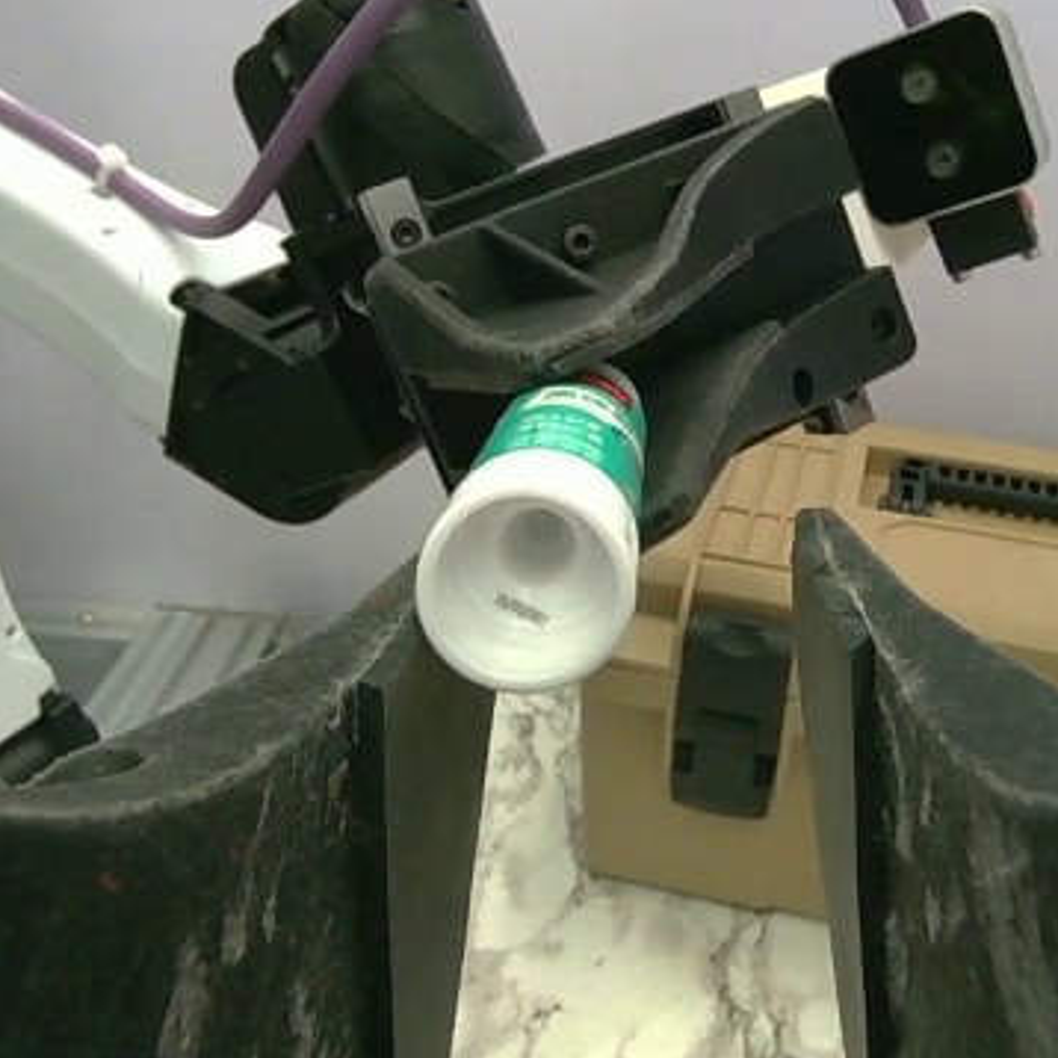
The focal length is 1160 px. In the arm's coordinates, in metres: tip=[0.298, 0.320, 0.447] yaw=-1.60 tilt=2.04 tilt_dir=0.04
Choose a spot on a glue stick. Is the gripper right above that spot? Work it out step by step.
Glue stick: pixel (527, 560)
Where the gripper would land: (646, 535)
Error right in the picture ≈ -0.011 m
Error up in the picture ≈ -0.038 m
Picture right, in the arm's axes = (cos(yaw), sin(yaw)) = (cos(-1.60), sin(-1.60)) = (-0.029, -1.000)
Picture up, in the arm's axes = (-sin(yaw), cos(yaw)) = (1.000, -0.029)
Move = error right × picture right + error up × picture up = -0.011 × (-0.029, -1.000) + (-0.038) × (1.000, -0.029) = (-0.038, 0.012) m
Target = tip + move = (0.298, 0.320) + (-0.038, 0.012) = (0.260, 0.332) m
Distance to move = √((-0.038)² + 0.012²) = 0.040 m
Lined up (within 0.02 m)? 0.040 ≥ 0.02, so no
